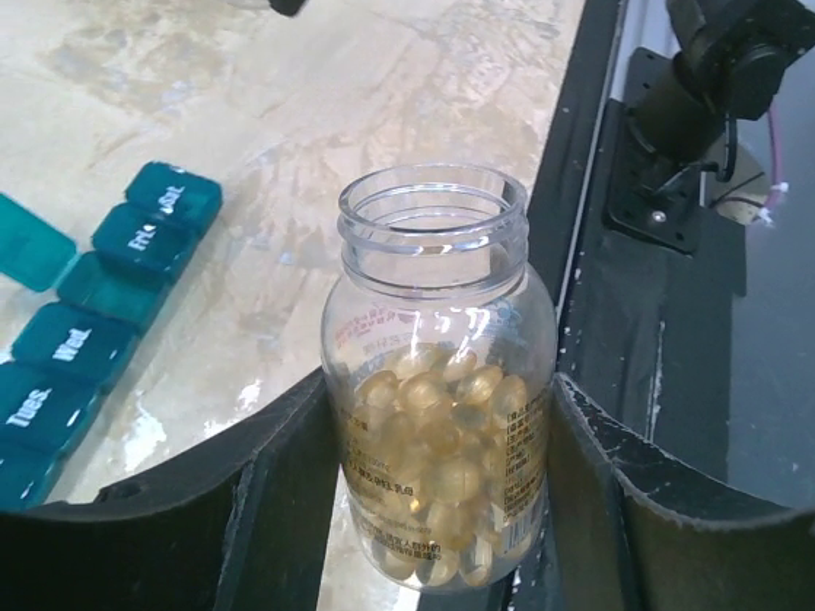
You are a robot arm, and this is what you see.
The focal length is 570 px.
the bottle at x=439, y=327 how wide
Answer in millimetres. It measures about 46 millimetres.
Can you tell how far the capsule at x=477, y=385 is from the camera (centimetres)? The capsule at x=477, y=385 sits about 10.8 centimetres away.
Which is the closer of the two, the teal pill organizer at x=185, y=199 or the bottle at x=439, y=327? The closer one is the bottle.
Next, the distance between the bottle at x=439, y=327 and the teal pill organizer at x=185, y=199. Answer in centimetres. Just about 23.2 centimetres.
